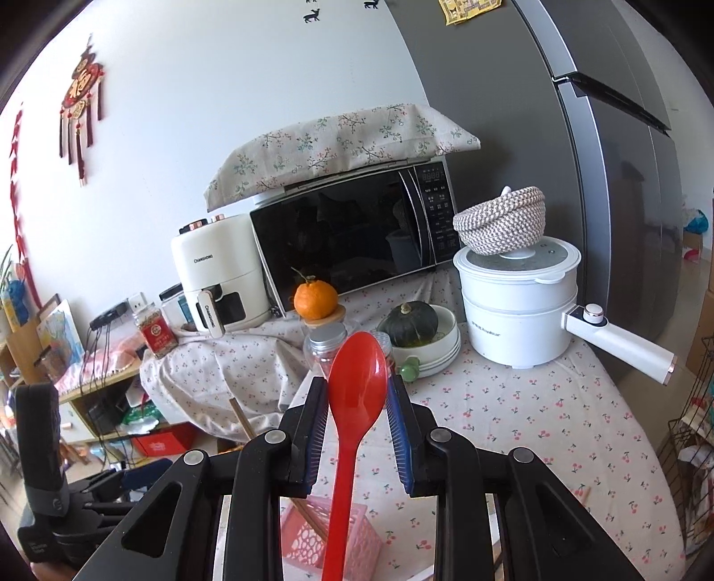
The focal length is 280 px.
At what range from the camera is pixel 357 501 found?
0.296 metres

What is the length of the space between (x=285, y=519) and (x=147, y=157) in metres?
1.117

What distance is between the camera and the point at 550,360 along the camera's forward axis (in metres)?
0.402

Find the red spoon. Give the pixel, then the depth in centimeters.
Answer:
(353, 411), 11.2 centimeters

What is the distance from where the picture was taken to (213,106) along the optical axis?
0.638m

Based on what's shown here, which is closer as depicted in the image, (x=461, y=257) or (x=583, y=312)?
(x=583, y=312)

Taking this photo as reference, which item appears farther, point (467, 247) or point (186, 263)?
point (186, 263)

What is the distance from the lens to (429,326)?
1.559ft

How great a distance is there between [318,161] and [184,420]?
0.773 metres

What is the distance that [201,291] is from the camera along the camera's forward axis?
1.834 feet

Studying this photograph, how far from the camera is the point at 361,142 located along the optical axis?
489mm

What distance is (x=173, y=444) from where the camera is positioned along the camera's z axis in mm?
796

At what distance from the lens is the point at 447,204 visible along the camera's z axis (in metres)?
0.579

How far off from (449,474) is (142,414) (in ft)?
3.293

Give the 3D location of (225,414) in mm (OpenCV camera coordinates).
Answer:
(-370, 278, 665)

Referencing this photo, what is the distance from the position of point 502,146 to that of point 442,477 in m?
0.742

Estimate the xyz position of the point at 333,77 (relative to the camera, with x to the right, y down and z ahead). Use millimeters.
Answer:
(-87, -798, 671)
